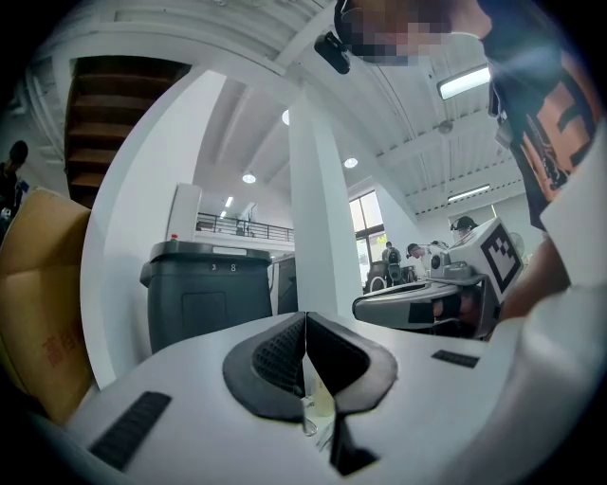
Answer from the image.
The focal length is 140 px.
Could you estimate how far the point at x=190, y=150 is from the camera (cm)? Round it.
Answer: 128 centimeters
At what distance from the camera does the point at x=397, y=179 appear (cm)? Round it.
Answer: 258 centimeters
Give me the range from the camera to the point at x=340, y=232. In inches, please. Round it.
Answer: 23 inches
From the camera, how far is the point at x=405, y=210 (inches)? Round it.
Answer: 143 inches
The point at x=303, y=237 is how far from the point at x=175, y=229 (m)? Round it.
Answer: 1.30 meters
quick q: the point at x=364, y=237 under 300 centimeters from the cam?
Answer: no
